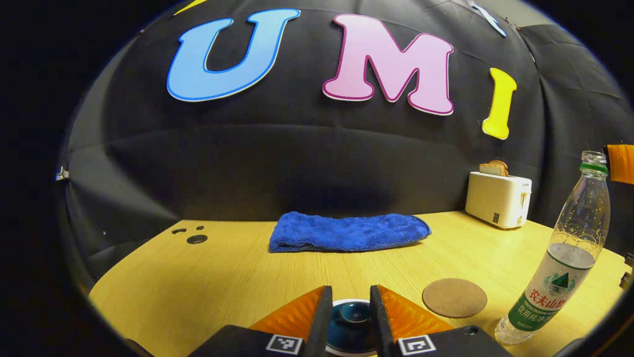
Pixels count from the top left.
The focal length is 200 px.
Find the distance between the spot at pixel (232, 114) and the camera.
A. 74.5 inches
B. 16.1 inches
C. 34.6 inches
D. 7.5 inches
B
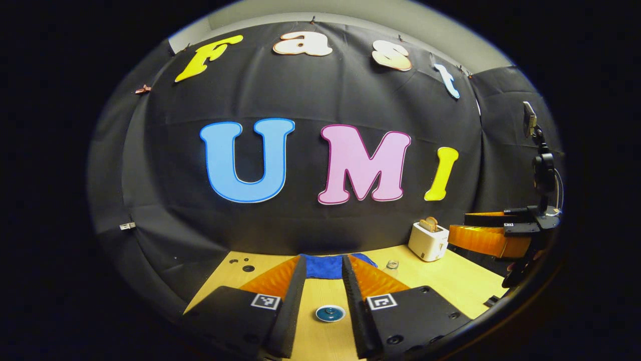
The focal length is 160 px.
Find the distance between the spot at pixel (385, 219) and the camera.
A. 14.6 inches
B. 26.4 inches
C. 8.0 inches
B
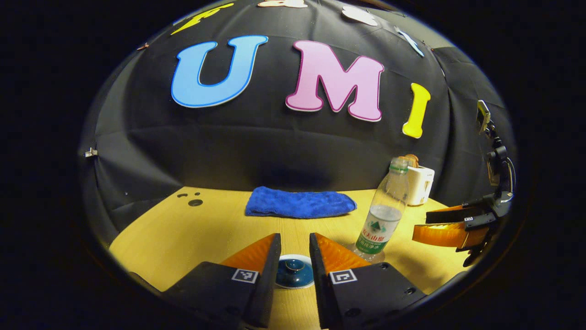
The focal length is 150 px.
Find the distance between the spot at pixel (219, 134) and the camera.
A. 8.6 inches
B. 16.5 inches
B
